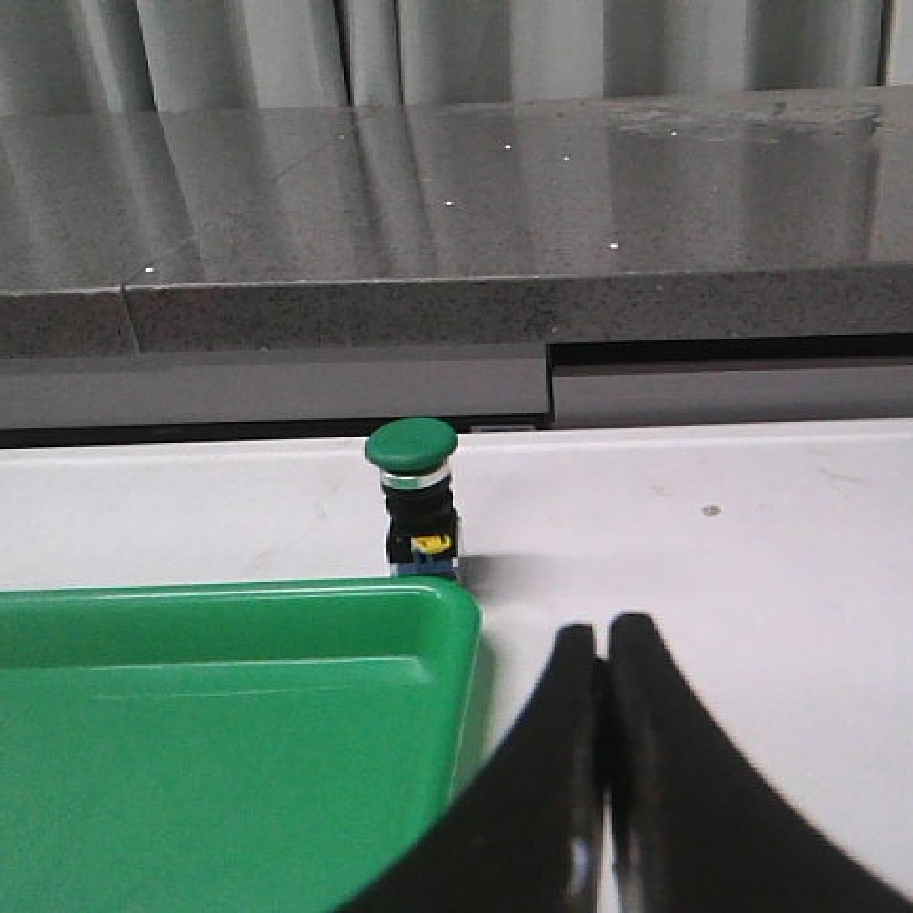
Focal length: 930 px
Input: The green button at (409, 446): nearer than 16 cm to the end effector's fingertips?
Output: Nope.
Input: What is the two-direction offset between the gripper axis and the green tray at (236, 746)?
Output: Left by 137 mm, down by 159 mm.
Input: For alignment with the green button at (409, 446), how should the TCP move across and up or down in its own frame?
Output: Left by 83 mm, down by 70 mm.
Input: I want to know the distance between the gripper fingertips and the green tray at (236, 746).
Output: About 282 mm.
